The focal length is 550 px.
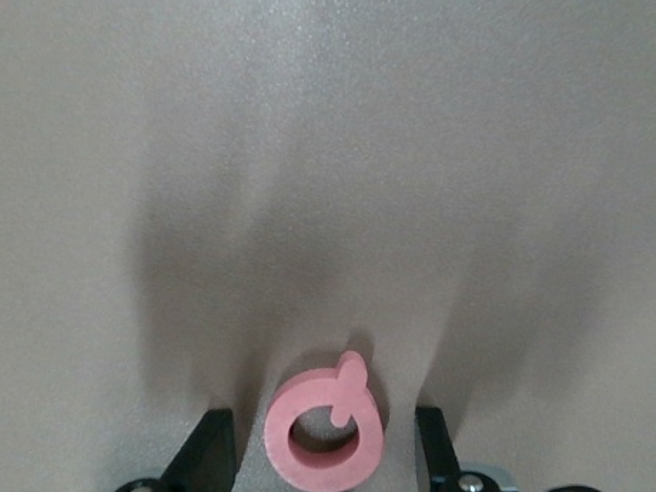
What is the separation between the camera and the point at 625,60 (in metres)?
0.14

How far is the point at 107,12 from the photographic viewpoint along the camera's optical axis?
0.14 metres

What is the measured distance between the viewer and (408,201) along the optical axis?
143 mm

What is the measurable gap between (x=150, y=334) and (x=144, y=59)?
0.235 ft

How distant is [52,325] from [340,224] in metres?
0.08

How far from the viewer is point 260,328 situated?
150 millimetres

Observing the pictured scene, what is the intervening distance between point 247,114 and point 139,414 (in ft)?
0.28

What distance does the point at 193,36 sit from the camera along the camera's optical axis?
13.8 centimetres

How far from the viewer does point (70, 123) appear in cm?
14.3

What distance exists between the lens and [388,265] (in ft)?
0.48

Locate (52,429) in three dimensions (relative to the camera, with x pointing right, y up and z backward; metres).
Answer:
(-0.076, -0.051, -0.157)

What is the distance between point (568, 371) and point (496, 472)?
35mm

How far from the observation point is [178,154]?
14.3cm

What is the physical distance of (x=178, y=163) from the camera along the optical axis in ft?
0.47

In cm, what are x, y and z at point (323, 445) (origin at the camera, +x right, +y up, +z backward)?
(-0.1, -5.5, -15.5)

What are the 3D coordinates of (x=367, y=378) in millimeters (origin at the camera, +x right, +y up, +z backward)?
(11, -36, -151)

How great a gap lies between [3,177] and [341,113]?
0.291 ft
